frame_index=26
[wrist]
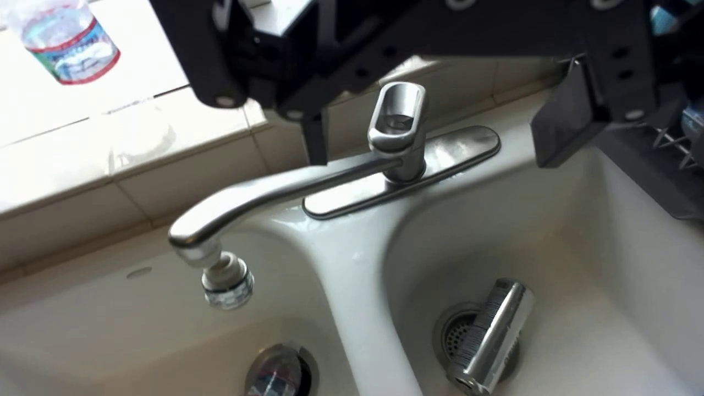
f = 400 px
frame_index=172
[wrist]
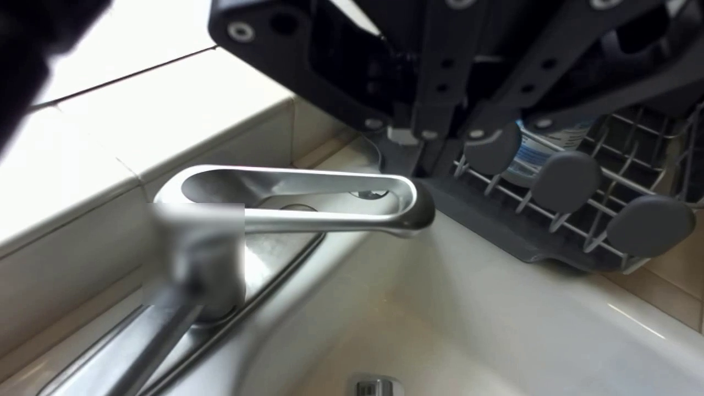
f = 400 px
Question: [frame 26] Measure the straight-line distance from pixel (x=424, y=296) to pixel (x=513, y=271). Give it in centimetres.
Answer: 10.3 centimetres

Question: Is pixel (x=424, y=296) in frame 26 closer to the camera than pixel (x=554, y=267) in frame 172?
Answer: no

